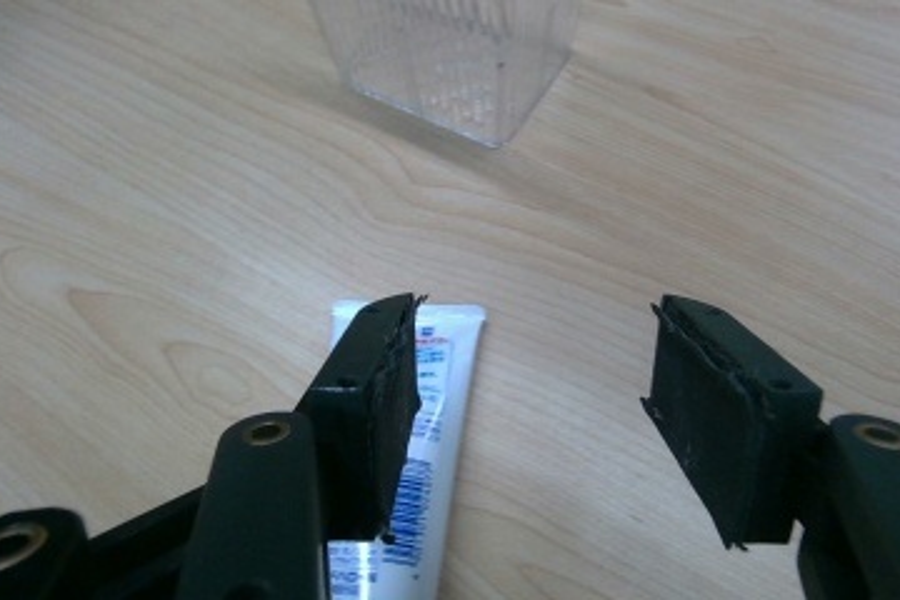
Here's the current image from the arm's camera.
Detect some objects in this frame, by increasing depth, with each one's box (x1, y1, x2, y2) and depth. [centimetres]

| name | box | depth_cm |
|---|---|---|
| white tube | [330, 300, 485, 600] | 21.0 |
| clear plastic container | [312, 0, 578, 148] | 22.9 |

